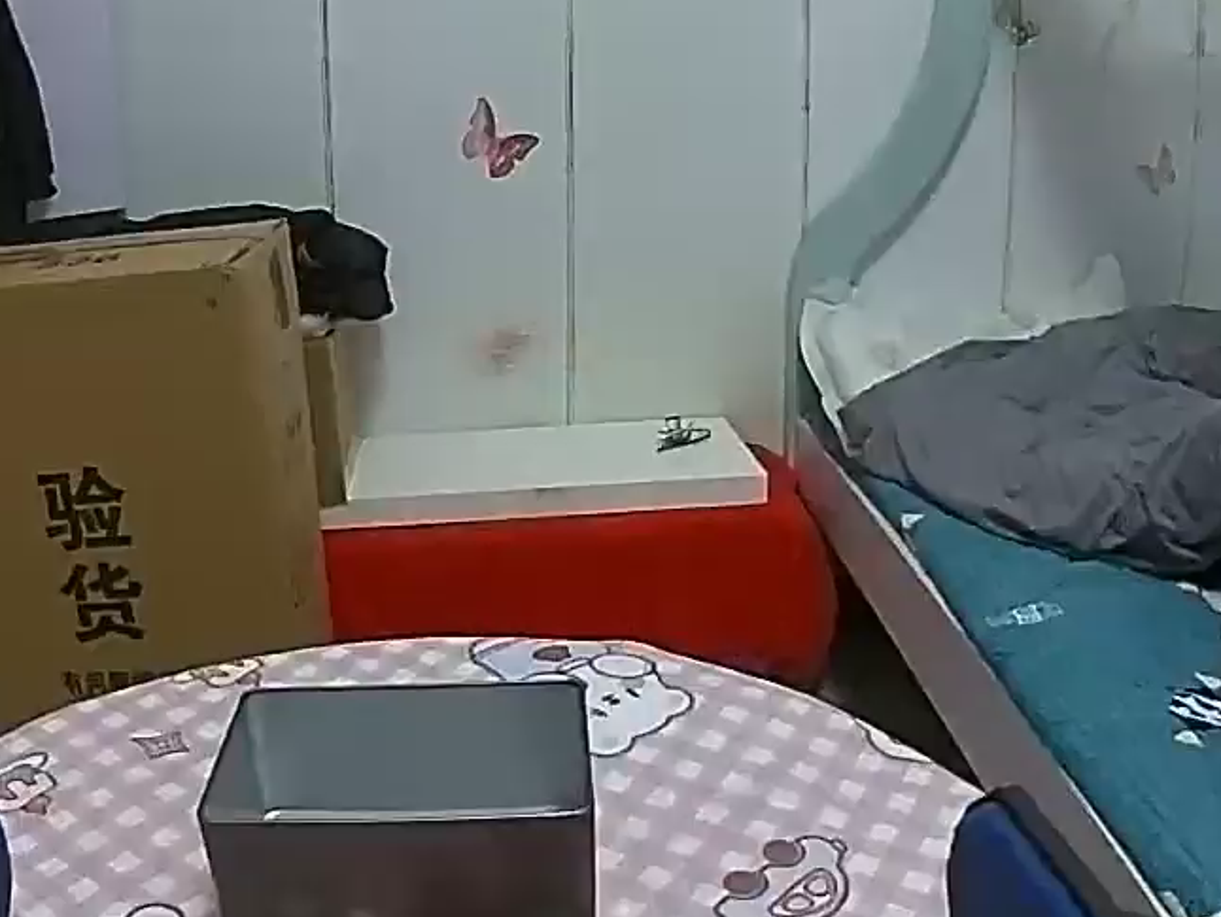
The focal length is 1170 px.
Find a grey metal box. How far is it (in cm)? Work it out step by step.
Location: (344, 857)
Opposite edges: (201, 826), (592, 813)
Size in pixels = sqrt((592 - 201)^2 + (826 - 813)^2) = 391 px
True size: about 13.8 cm
Depth = focal length * true size / size in pixels = 1170 * 13.8 / 391 = 41.3 cm
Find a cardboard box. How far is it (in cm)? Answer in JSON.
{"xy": [103, 405], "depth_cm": 125.7}
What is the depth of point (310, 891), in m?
0.404
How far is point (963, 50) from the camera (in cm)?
176.3
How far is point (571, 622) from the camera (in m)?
1.742
